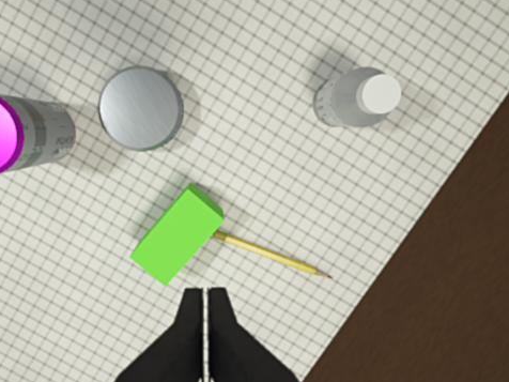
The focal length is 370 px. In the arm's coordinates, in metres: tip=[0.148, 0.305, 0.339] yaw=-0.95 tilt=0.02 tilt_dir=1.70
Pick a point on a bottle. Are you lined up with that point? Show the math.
Bottle: pixel (356, 98)
Spot straight below the gripper: (209, 181)
Offset right in the picture ≈ 0.121 m
Offset up in the picture ≈ 0.082 m
Picture right, in the arm's axes = (cos(yaw), sin(yaw)) = (cos(-0.95), sin(-0.95)) = (0.582, -0.813)
Picture up, in the arm's axes = (-sin(yaw), cos(yaw)) = (0.813, 0.582)
Move = offset right × picture right + offset up × picture up = 0.121 × (0.582, -0.813) + 0.082 × (0.813, 0.582) = (0.137, -0.051) m
Goal = tip + move = (0.148, 0.305) + (0.137, -0.051) = (0.285, 0.254) m
Distance to move = √(0.137² + (-0.051)²) = 0.146 m
Lined up (within 0.02 m)? 0.146 ≥ 0.02, so no
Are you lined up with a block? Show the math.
Block: pixel (178, 234)
Spot straight below the gripper: (209, 181)
Offset right in the picture ≈ -0.032 m
Offset up in the picture ≈ -0.046 m
Picture right, in the arm's axes = (cos(yaw), sin(yaw)) = (cos(-0.95), sin(-0.95)) = (0.582, -0.813)
Picture up, in the arm's axes = (-sin(yaw), cos(yaw)) = (0.813, 0.582)
Move = offset right × picture right + offset up × picture up = -0.032 × (0.582, -0.813) + (-0.046) × (0.813, 0.582) = (-0.056, -0.001) m
Goal = tip + move = (0.148, 0.305) + (-0.056, -0.001) = (0.092, 0.304) m
Distance to move = √((-0.056)² + (-0.001)²) = 0.056 m
Lined up (within 0.02 m)? 0.056 ≥ 0.02, so no
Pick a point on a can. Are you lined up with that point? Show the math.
Can: pixel (140, 108)
Spot straight below the gripper: (209, 181)
Offset right in the picture ≈ -0.068 m
Offset up in the picture ≈ 0.078 m
Picture right, in the arm's axes = (cos(yaw), sin(yaw)) = (cos(-0.95), sin(-0.95)) = (0.582, -0.813)
Picture up, in the arm's axes = (-sin(yaw), cos(yaw)) = (0.813, 0.582)
Move = offset right × picture right + offset up × picture up = -0.068 × (0.582, -0.813) + 0.078 × (0.813, 0.582) = (0.024, 0.101) m
Goal = tip + move = (0.148, 0.305) + (0.024, 0.101) = (0.172, 0.406) m
Distance to move = √(0.024² + 0.101²) = 0.104 m
Lined up (within 0.02 m)? 0.104 ≥ 0.02, so no
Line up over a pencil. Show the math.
Pencil: pixel (268, 254)
Spot straight below the gripper: (209, 181)
Offset right in the picture ≈ 0.066 m
Offset up in the picture ≈ -0.080 m
Picture right, in the arm's axes = (cos(yaw), sin(yaw)) = (cos(-0.95), sin(-0.95)) = (0.582, -0.813)
Picture up, in the arm's axes = (-sin(yaw), cos(yaw)) = (0.813, 0.582)
Move = offset right × picture right + offset up × picture up = 0.066 × (0.582, -0.813) + (-0.080) × (0.813, 0.582) = (-0.027, -0.100) m
Goal = tip + move = (0.148, 0.305) + (-0.027, -0.100) = (0.121, 0.205) m
Distance to move = √((-0.027)² + (-0.100)²) = 0.104 m
Lined up before moving (within 0.02 m)? 0.104 ≥ 0.02, so no
